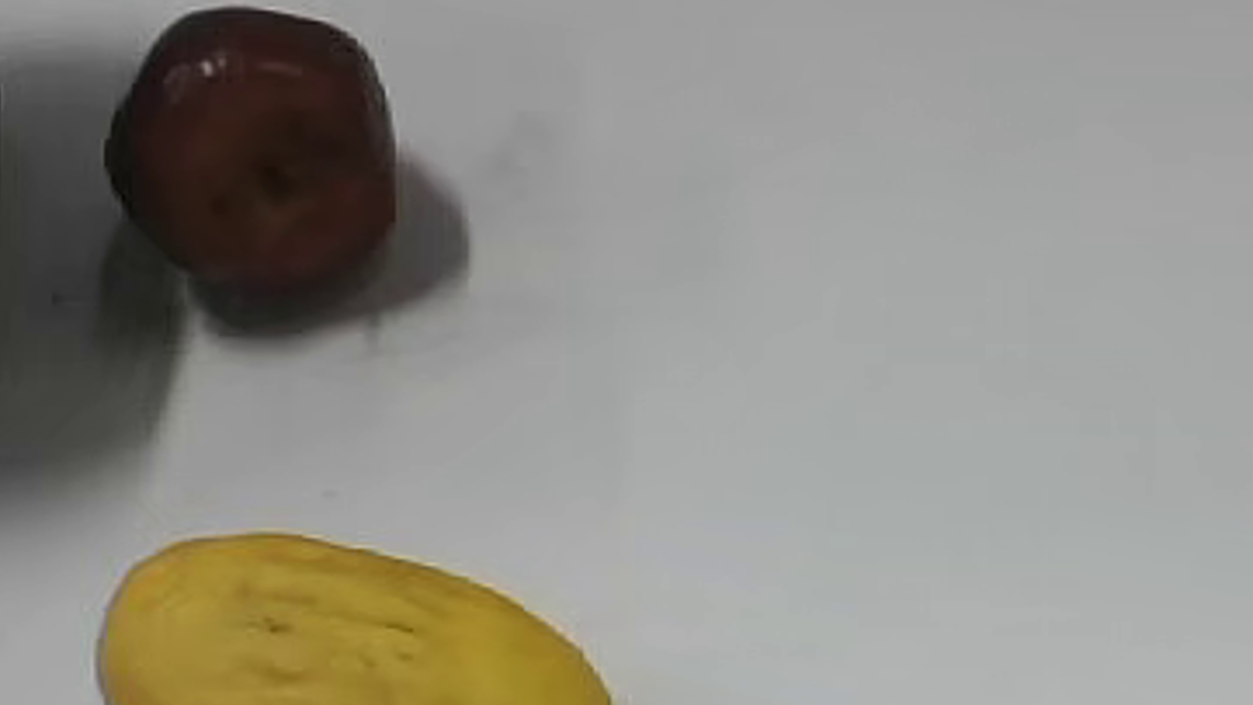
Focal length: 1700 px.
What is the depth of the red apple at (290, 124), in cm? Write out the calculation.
Physical size ~ 7.2 cm
Edge pixels: (163, 252), (362, 53)
Apparent size = sqrt((362 - 163)**2 + (252 - 53)**2) = 281 px
Distance from the camera = focal length * physical size / apparent size = 1700 * 7.2 / 281 = 43.6 cm
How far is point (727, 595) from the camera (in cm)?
40.6
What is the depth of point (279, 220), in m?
0.434
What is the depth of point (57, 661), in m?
0.397
